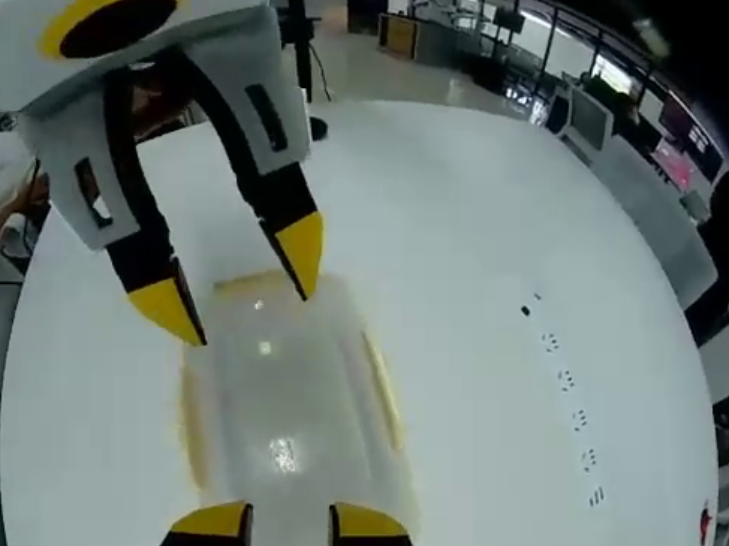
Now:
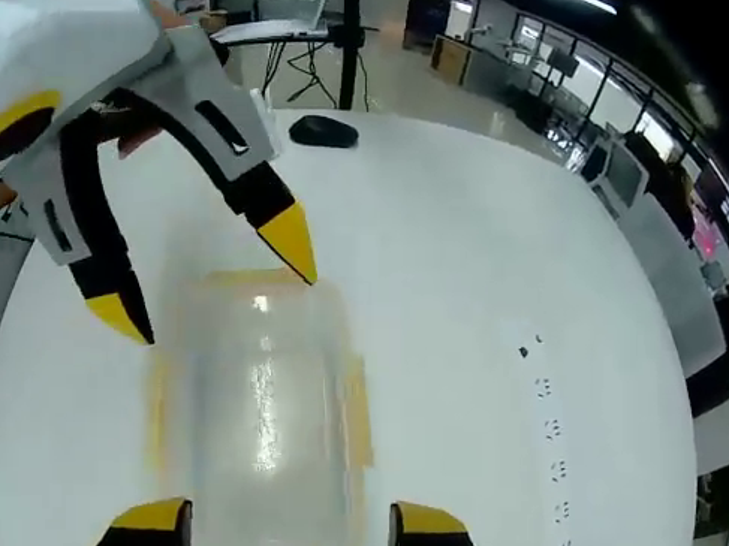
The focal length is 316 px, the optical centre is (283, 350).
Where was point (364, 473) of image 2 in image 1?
[393, 460]
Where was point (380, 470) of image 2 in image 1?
[412, 451]
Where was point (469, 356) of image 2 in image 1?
[477, 328]
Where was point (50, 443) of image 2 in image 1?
[78, 479]
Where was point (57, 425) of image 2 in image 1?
[83, 460]
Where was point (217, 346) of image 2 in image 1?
[232, 356]
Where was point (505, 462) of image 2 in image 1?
[527, 425]
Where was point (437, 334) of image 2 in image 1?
[444, 311]
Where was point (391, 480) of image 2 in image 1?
[423, 460]
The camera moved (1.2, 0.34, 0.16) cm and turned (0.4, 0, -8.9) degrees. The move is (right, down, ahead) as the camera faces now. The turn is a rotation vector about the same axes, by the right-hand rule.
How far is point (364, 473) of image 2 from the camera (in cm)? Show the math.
In image 1: (393, 460)
Lens distortion: too large to triangulate
Depth by eye ≈ 21.3 cm
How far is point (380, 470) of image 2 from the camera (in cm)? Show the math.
In image 1: (412, 451)
Lens distortion: too large to triangulate
Depth by eye ≈ 21.4 cm
